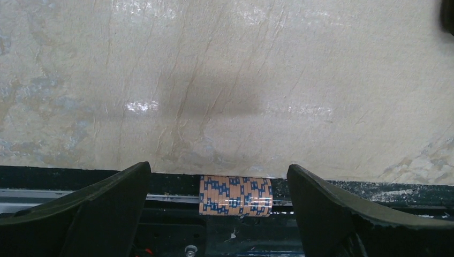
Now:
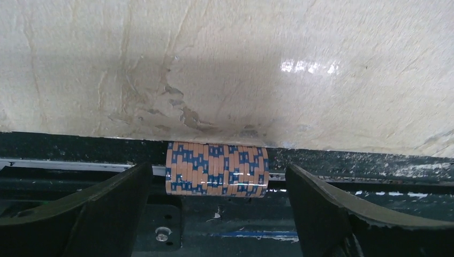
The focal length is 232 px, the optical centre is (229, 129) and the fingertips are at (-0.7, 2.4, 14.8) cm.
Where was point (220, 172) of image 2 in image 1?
[238, 196]
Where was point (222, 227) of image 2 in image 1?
[237, 247]
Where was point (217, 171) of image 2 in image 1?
[236, 195]
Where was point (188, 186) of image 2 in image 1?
[215, 206]
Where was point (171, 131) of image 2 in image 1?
[203, 167]
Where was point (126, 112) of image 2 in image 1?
[174, 154]
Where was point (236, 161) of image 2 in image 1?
[249, 188]
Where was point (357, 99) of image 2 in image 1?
[329, 142]
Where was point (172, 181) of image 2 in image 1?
[204, 203]
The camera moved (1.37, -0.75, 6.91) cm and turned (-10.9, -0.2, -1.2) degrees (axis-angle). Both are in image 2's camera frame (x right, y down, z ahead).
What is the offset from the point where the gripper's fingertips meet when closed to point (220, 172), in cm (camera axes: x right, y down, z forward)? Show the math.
In image 1: (238, 196)
Lens distortion: small
With the camera's turn undone = (238, 196) rotated by (10.9, 0.2, 1.2) degrees = (238, 150)
Parallax in y = 150 − 172 = -22 px
Pixels from centre = 150 − 129 = 21 px
Depth = (focal length × move down − pixels from centre × move ahead) / parallax = (232 × (-0.75) − 21 × 6.91) / (-22) = (-174 − 145.11) / (-22) = -319.11 / (-22) = 14.5 cm
Right of the camera = (x − centre x) × depth / focal length = (220 − 229) × 14.5 / 232 = -0.6 cm
Down from the camera = (y − centre y) × depth / focal length = (172 − 129) × 14.5 / 232 = 2.7 cm
From the fingertips = (right, down, depth) − fingertips = (-0.6, 2.7, 14.5) − (-0.7, 2.4, 14.8) = (0.1, 0.3, -0.3) cm
Between the fingers? yes
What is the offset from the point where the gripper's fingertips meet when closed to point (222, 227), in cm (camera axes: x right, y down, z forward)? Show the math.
In image 1: (237, 247)
Lens distortion: small
With the camera's turn undone = (237, 247) rotated by (10.9, 0.2, 1.2) degrees = (235, 196)
Parallax in y = 196 − 227 = -31 px
Pixels from centre = 196 − 129 = 67 px
Depth = (focal length × move down − pixels from centre × move ahead) / parallax = (232 × (-0.75) − 67 × 6.91) / (-31) = (-174 − 462.97) / (-31) = -636.97 / (-31) = 20.5 cm
Right of the camera = (x − centre x) × depth / focal length = (222 − 229) × 20.5 / 232 = -0.6 cm
Down from the camera = (y − centre y) × depth / focal length = (227 − 129) × 20.5 / 232 = 8.7 cm
From the fingertips = (right, down, depth) − fingertips = (-0.6, 8.7, 20.5) − (-0.7, 2.4, 14.8) = (0.1, 6.3, 5.7) cm
Between the fingers? no
